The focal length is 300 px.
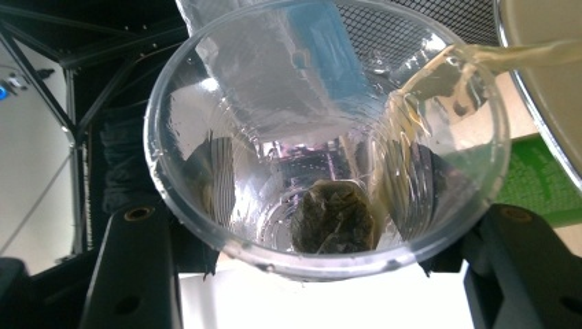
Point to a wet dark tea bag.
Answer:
(334,218)

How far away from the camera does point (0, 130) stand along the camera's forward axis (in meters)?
1.54

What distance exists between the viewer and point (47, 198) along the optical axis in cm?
141.6

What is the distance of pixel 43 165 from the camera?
1.47 metres

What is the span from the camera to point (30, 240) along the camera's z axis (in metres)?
1.41

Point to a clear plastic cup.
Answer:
[323,137]

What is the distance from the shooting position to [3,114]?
1.55 meters
